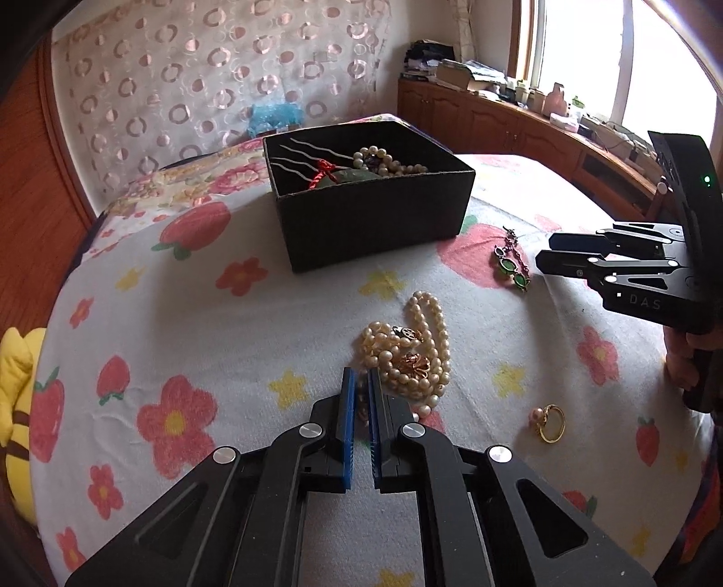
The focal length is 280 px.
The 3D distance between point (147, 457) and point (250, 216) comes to 8 in.
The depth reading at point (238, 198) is 10 in.
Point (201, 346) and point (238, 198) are 7 in apart.
